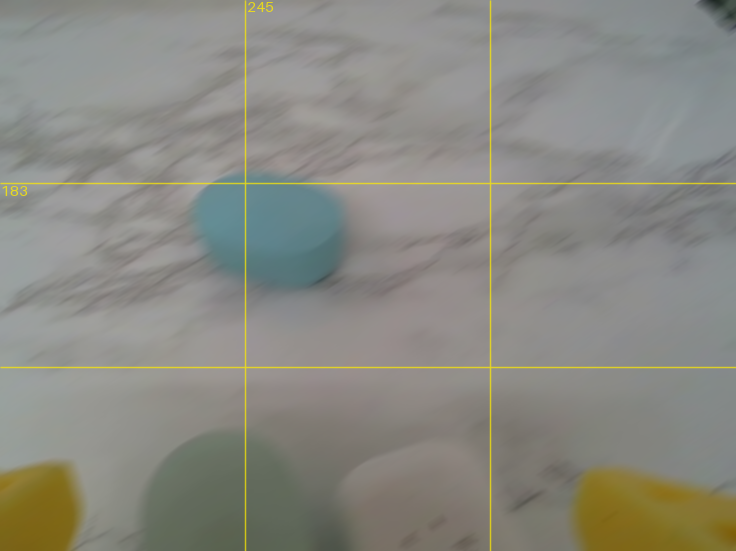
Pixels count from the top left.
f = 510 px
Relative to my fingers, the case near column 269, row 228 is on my left.
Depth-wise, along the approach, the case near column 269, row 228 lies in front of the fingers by 112 mm.
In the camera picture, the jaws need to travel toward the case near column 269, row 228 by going up.
